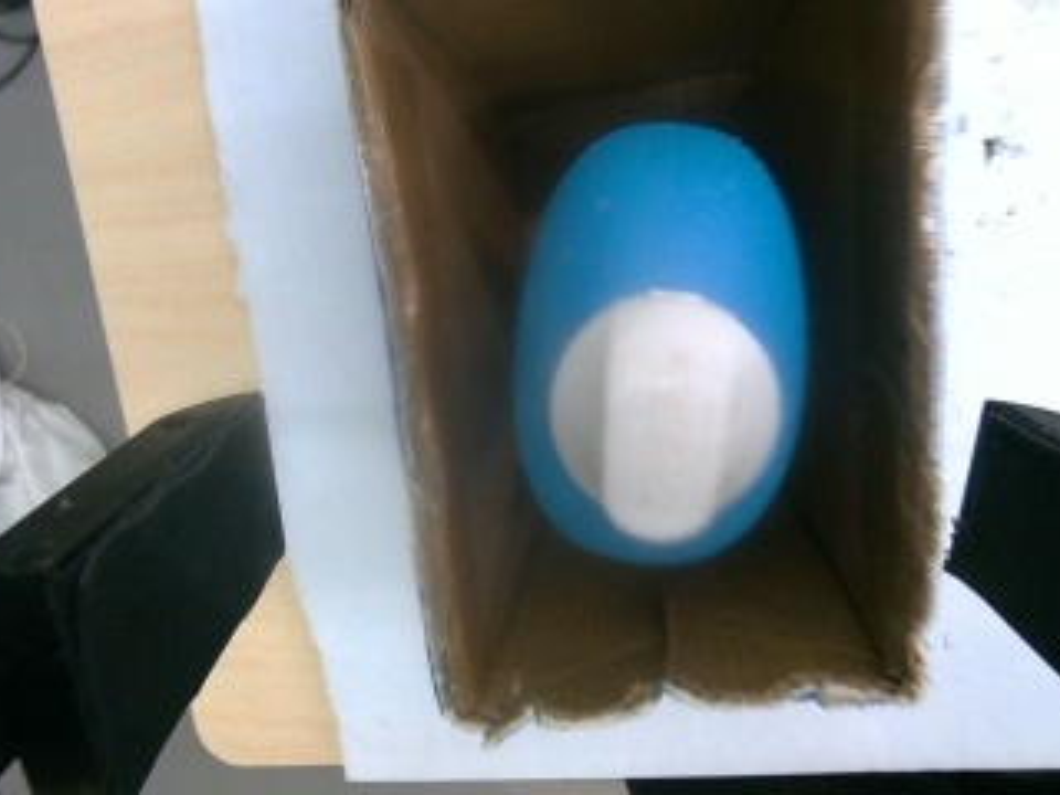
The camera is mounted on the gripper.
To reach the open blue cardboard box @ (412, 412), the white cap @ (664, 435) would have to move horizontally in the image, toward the left.
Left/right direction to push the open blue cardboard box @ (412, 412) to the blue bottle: right.
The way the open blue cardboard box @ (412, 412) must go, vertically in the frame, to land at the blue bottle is up.
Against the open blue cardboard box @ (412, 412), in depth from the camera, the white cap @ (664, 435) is closer.
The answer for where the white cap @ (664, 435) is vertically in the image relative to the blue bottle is down.
